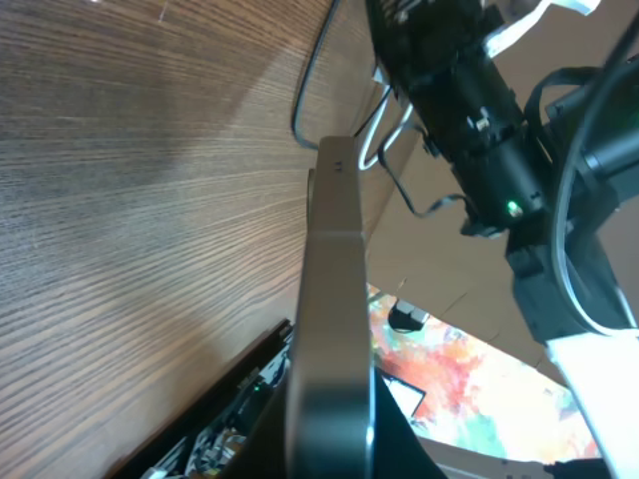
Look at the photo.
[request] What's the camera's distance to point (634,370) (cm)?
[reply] 27.3
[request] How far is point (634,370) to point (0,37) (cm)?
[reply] 36.2
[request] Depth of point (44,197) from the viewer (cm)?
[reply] 16.6
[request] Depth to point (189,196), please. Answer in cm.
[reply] 25.3
